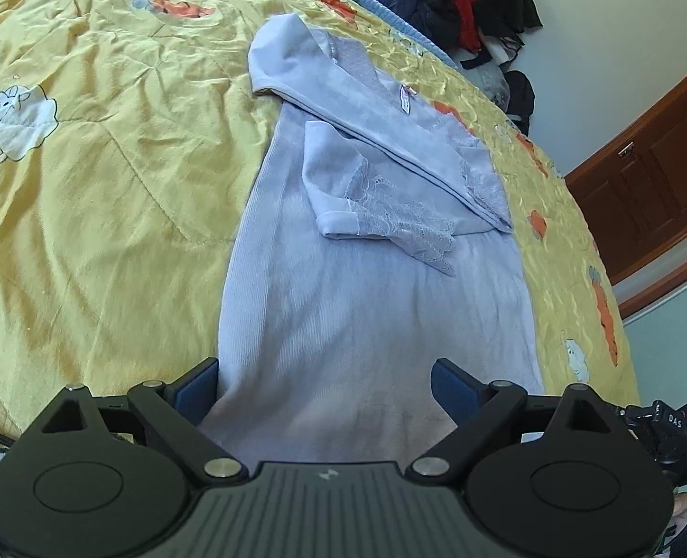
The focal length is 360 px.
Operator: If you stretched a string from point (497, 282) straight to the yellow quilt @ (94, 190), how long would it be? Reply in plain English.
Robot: The direct distance between point (497, 282) and the yellow quilt @ (94, 190) works out to 33.1 cm.
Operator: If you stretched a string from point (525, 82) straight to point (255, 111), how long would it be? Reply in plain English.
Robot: The direct distance between point (525, 82) and point (255, 111) works out to 218.2 cm.
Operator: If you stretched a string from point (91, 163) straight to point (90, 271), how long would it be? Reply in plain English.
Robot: The direct distance between point (91, 163) and point (90, 271) works out to 6.6 cm.
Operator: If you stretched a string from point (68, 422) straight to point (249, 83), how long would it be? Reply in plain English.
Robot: The direct distance between point (68, 422) and point (249, 83) works out to 27.8 cm.
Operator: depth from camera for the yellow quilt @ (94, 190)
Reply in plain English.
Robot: The yellow quilt @ (94, 190) has a depth from the camera of 14.5 cm.
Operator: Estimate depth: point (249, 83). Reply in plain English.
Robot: Point (249, 83) is at a depth of 25.9 cm.
